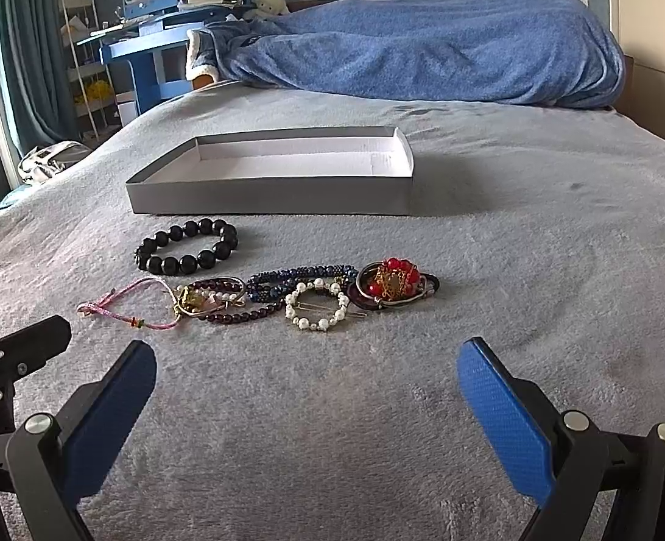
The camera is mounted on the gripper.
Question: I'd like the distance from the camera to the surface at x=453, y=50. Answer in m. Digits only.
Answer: 0.923

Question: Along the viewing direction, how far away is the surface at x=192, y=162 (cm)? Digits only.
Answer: 48.8

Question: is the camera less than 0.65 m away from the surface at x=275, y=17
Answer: no

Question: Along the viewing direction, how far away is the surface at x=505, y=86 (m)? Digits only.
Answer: 0.863

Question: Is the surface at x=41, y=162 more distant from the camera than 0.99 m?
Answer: yes

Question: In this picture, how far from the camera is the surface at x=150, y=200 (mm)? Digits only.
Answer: 351

